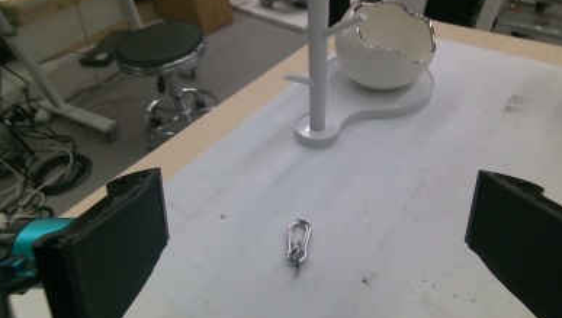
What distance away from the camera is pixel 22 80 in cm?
176.0

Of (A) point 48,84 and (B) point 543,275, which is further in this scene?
(A) point 48,84

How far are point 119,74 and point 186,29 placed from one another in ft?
3.235

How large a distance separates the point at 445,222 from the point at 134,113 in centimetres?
160.3

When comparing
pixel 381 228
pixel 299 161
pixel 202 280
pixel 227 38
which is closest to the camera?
pixel 202 280

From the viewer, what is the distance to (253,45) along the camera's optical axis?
198.5 centimetres

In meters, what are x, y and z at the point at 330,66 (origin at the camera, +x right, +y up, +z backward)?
(0.079, 0.149, -0.506)

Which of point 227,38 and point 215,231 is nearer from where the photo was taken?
point 215,231

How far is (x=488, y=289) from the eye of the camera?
26.1 cm

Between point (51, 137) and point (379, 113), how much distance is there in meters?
1.610

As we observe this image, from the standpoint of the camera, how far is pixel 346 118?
41.4cm

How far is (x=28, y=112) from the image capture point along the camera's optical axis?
1.565m

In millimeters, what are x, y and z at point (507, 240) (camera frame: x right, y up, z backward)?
(57, -21, -78)

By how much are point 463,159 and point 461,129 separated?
0.182ft

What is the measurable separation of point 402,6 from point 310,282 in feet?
1.303

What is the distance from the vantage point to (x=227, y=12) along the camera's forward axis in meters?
2.150

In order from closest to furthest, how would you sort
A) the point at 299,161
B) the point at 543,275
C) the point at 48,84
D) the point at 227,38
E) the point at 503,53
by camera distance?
the point at 543,275
the point at 299,161
the point at 503,53
the point at 48,84
the point at 227,38

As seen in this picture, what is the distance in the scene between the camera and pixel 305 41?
1.979 m

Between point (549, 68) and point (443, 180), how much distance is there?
12.74 inches

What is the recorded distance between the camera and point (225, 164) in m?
0.387

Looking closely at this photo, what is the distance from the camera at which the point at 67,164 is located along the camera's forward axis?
4.448ft

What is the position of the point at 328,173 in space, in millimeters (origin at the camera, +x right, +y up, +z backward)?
(56, -17, -365)

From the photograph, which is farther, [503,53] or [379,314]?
[503,53]
